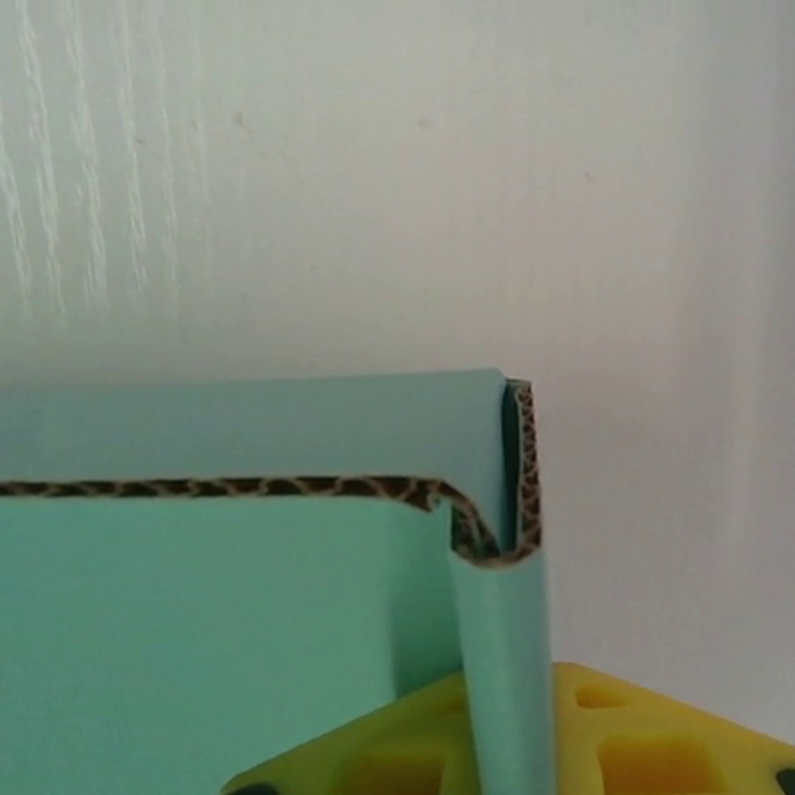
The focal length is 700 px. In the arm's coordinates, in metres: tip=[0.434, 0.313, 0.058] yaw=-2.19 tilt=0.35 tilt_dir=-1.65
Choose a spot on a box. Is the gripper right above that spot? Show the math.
Box: pixel (160, 627)
Where the gripper would land: (450, 574)
Error right in the image ≈ -0.049 m
Error up in the image ≈ -0.003 m
Image right, in the arm's axes = (cos(yaw), sin(yaw)) = (cos(-2.19), sin(-2.19)) = (-0.580, -0.814)
Image up, in the arm's axes = (-sin(yaw), cos(yaw)) = (0.814, -0.580)
Move = error right × image right + error up × image up = -0.049 × (-0.580, -0.814) + (-0.003) × (0.814, -0.580) = (0.026, 0.042) m
Target = tip + move = (0.434, 0.313) + (0.026, 0.042) = (0.460, 0.355) m
Distance to move = √(0.026² + 0.042²) = 0.049 m
Lined up (within 0.02 m)? 0.049 ≥ 0.02, so no
